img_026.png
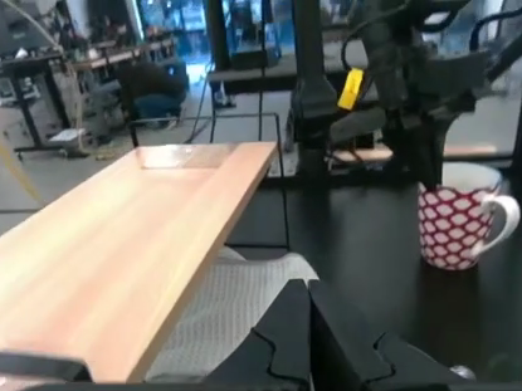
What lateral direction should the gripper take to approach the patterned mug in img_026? Right
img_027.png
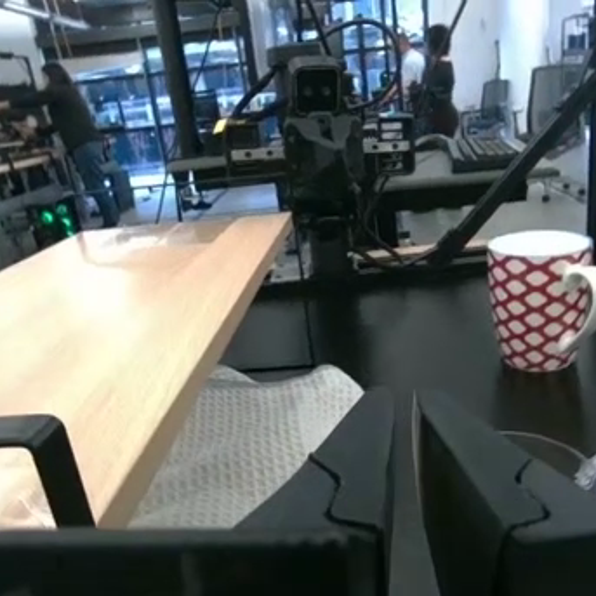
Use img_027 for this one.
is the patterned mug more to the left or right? Right
